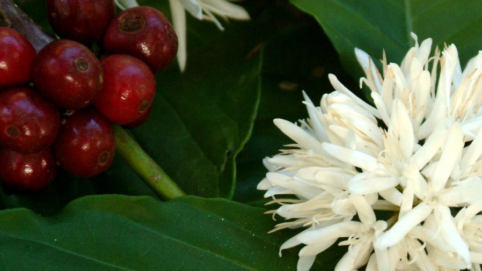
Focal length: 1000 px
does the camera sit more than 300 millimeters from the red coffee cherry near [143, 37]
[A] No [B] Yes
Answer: A
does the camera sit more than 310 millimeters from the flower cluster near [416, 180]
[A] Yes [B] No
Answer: B
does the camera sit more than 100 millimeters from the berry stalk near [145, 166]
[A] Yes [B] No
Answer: A
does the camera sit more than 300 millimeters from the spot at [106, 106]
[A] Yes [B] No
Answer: B
